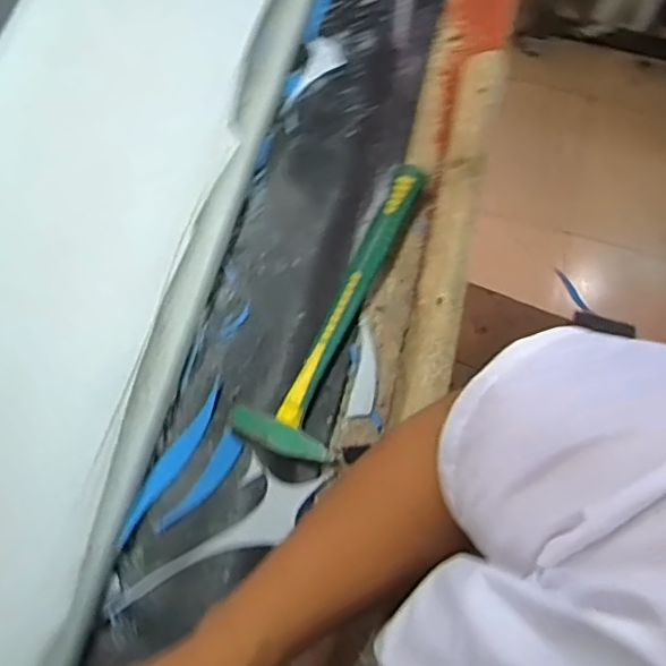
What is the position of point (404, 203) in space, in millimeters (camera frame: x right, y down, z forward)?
(69, -124, 605)

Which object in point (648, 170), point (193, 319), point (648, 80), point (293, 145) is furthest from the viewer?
point (648, 80)

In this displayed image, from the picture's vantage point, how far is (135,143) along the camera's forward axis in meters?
0.705

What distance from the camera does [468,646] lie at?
0.828 ft

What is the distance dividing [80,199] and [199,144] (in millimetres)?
151

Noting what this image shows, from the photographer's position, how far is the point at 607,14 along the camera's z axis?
2047 mm

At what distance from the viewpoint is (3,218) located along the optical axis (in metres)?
0.623

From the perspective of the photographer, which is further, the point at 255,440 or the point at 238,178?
the point at 238,178

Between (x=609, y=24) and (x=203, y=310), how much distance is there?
2045mm

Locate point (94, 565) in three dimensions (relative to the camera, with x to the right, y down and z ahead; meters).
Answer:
(-0.184, 0.180, 0.490)

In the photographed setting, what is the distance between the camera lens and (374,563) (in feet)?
1.273

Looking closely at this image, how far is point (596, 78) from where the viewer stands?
2.020 m

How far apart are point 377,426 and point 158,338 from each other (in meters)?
0.206

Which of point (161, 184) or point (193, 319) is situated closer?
point (193, 319)

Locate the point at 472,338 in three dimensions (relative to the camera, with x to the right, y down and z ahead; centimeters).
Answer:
(34.7, 1.3, 157.6)

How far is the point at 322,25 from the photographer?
71.3 cm

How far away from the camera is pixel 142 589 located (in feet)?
1.659

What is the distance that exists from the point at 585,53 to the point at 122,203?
6.099 feet

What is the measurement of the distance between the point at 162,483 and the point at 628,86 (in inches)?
81.27

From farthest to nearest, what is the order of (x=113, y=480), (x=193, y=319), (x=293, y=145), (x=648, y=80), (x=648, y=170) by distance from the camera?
1. (x=648, y=80)
2. (x=648, y=170)
3. (x=293, y=145)
4. (x=193, y=319)
5. (x=113, y=480)

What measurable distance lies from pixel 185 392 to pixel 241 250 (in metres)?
0.151

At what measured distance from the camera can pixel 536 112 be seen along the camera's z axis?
1840 millimetres

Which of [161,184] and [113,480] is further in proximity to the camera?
[161,184]
